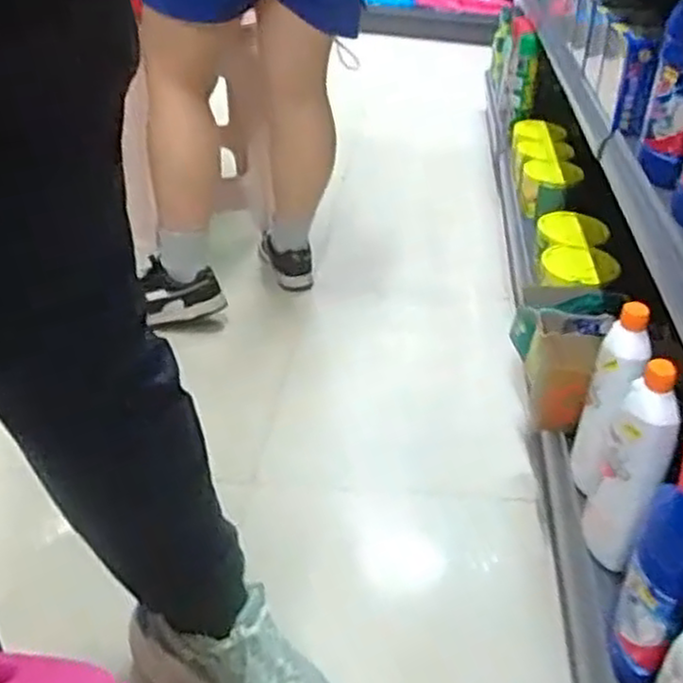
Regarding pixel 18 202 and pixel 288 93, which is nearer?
pixel 18 202

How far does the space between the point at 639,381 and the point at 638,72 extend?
0.47 metres

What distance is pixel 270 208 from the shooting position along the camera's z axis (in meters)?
1.58

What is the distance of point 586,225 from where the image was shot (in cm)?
134.6

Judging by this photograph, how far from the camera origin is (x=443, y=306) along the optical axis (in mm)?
1943

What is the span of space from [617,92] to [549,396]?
0.45 m

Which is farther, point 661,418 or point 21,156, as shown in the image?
point 661,418

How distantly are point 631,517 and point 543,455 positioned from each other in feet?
0.95

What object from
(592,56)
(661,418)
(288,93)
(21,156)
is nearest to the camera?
(21,156)

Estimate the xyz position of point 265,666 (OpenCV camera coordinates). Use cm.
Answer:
(-7.1, 33.0, 81.4)

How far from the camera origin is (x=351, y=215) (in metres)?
2.39

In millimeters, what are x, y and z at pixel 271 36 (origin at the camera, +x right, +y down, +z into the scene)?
(-121, -550, 1346)

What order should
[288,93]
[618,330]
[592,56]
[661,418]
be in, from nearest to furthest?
1. [661,418]
2. [618,330]
3. [592,56]
4. [288,93]

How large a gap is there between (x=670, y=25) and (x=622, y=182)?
20.0cm

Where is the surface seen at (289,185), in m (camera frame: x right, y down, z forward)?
(-0.099, -0.320, 1.537)

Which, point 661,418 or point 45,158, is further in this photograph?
point 661,418

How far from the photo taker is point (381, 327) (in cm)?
204.1

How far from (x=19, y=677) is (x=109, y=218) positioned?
12.97 inches

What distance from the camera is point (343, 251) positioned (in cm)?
231.3

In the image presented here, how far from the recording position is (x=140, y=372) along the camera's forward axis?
0.66m

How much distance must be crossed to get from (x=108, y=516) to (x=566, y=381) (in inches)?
23.47

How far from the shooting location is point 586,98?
1.14m

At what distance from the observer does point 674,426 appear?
70.7 cm
